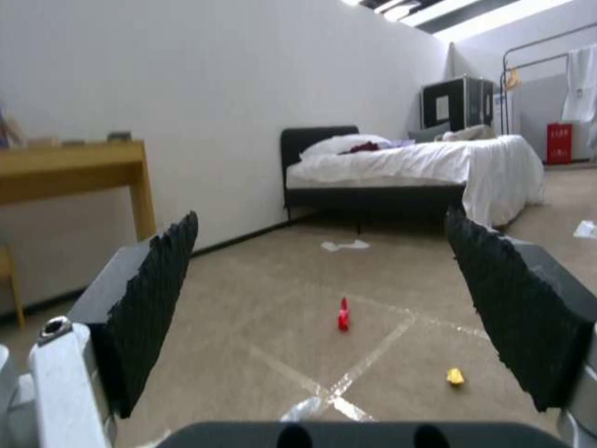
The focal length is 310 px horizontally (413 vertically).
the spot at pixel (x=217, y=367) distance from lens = 1.2 m
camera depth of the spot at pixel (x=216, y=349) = 1.3 m
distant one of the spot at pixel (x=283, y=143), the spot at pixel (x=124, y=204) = the spot at pixel (x=283, y=143)
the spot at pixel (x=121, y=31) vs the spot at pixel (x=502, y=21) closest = the spot at pixel (x=121, y=31)
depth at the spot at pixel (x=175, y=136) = 2.6 m
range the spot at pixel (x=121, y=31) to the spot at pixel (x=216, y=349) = 2.1 m
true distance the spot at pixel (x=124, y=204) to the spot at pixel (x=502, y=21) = 6.4 m
